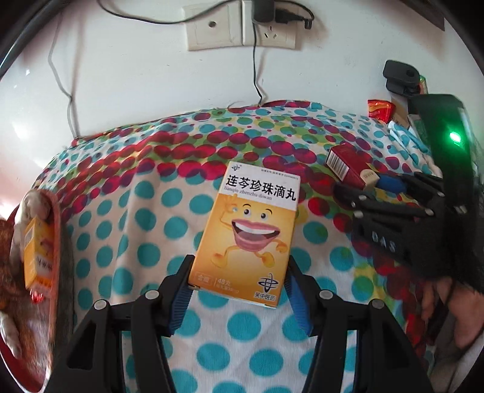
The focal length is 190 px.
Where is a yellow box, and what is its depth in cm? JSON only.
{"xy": [242, 254], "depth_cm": 10.0}
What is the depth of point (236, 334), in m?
0.11
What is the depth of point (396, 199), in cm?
17.6
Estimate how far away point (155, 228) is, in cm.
16.7
